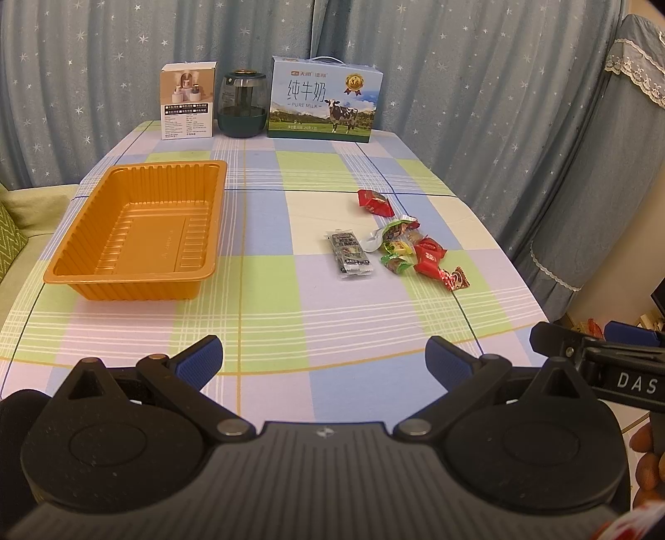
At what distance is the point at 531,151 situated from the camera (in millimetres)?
1043

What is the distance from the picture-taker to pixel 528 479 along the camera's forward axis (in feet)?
0.122

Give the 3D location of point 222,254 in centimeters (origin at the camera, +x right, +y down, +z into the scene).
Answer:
(-14.1, -1.3, 41.3)

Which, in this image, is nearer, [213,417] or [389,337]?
[213,417]

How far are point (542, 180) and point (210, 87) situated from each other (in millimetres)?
1448

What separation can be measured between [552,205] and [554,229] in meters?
0.146

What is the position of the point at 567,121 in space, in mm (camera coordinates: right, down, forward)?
(1113, -648, 986)

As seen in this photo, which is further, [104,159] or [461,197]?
[461,197]

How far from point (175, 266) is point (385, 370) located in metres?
0.292

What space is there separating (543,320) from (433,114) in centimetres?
83.6

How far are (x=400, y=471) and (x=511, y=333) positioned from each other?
42.2 cm

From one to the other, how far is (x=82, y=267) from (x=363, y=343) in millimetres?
369

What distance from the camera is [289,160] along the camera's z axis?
2.121ft

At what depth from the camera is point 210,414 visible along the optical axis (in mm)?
63

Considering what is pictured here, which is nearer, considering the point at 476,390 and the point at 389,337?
the point at 476,390

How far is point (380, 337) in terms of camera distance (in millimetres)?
353

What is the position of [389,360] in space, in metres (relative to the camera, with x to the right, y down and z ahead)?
(0.072, 0.109, 0.330)

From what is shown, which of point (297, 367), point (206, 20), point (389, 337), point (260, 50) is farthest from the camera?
point (260, 50)

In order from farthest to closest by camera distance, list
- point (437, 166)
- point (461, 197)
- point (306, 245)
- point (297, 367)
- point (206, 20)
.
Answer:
point (461, 197) > point (437, 166) > point (206, 20) > point (306, 245) > point (297, 367)

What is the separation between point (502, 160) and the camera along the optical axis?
113.0cm

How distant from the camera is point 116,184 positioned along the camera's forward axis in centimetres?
42.5

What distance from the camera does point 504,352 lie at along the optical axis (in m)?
0.353

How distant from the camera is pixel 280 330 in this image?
1.114ft
